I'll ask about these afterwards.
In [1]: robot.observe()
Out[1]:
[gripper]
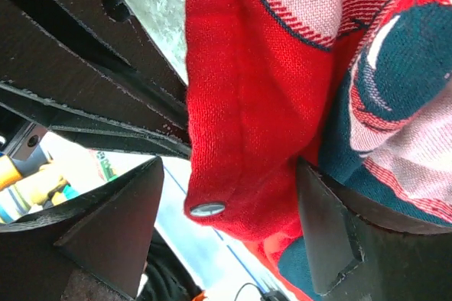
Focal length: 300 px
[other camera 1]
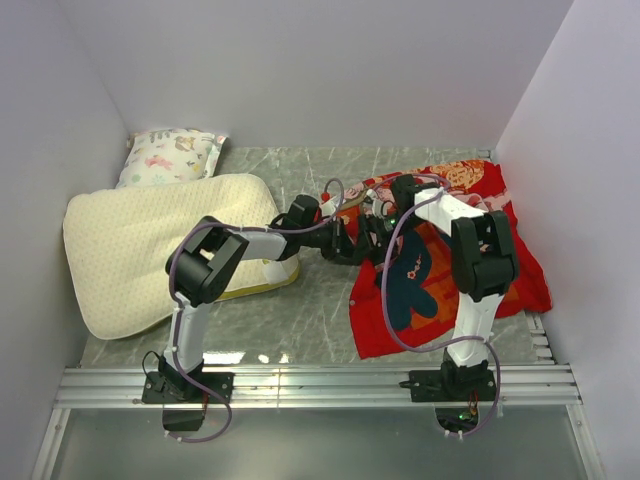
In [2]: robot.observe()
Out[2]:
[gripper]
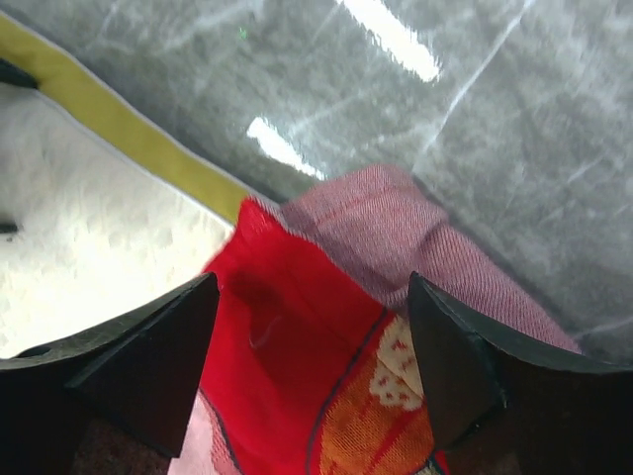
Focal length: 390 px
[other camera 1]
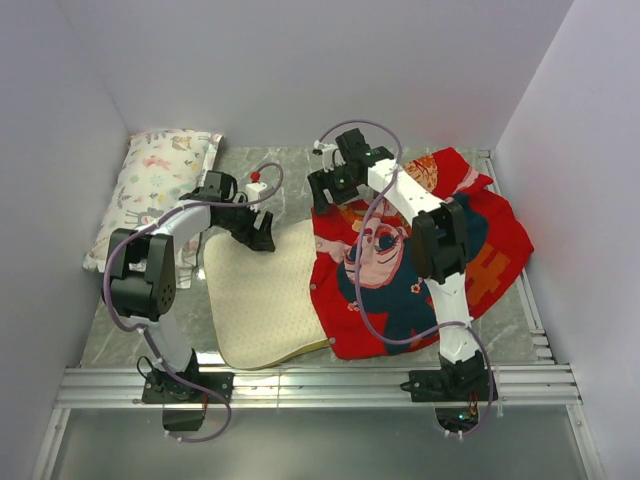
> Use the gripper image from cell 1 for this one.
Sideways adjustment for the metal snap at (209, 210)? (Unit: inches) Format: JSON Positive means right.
{"right_in": -0.2}
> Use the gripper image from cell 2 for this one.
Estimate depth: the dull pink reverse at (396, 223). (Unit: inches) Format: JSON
{"result_in": 5.9}
